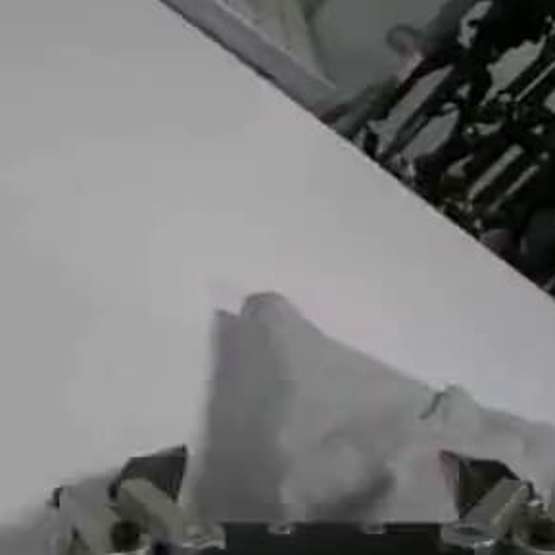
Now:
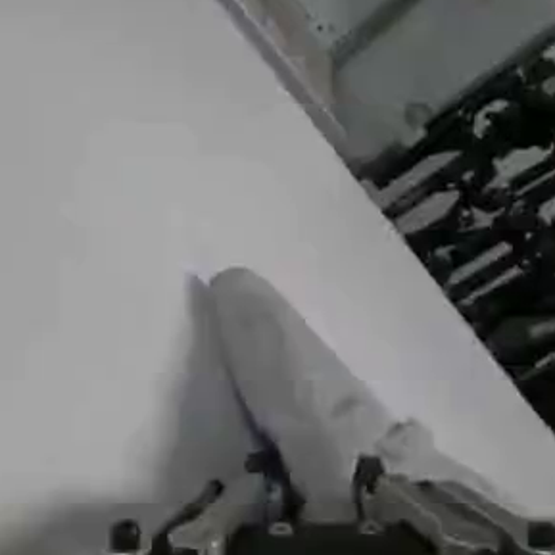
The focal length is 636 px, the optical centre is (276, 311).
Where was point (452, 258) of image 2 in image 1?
[466, 172]
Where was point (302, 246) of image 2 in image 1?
[321, 244]
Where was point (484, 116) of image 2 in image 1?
[468, 24]
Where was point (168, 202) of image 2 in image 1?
[196, 259]
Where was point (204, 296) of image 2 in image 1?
[249, 336]
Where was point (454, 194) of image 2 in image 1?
[452, 115]
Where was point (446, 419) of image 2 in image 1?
[491, 361]
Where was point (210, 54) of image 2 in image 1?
[191, 80]
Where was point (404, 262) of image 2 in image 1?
[419, 213]
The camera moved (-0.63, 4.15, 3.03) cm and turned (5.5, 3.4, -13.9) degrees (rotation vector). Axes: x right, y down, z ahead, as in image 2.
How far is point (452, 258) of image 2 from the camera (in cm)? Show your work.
Same point in image 1: (466, 172)
Lens distortion: small
Corrected for the turn = (466, 172) rotated by (-5.5, -3.4, 13.9) degrees = (443, 280)
Disparity in y = 280 - 258 = 22 px
Pixels from centre = 280 - 311 = -31 px
Depth = (focal length * move down - pixels from centre * move ahead) / disparity = (636 * 4.15 - (-31) * 3.03) / 22 = (2639.4 - (-93.93)) / 22 = 2733.33 / 22 = 124.2 cm
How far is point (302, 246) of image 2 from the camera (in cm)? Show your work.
Same point in image 1: (321, 244)
Lens distortion: small
Corrected for the turn = (321, 244) rotated by (-5.5, -3.4, 13.9) degrees = (291, 313)
Disparity in y = 313 - 246 = 67 px
Pixels from centre = 313 - 311 = 2 px
Depth = (focal length * move down - pixels from centre * move ahead) / disparity = (636 * 4.15 - 2 * 3.03) / 67 = (2639.4 - 6.06) / 67 = 2633.34 / 67 = 39.3 cm
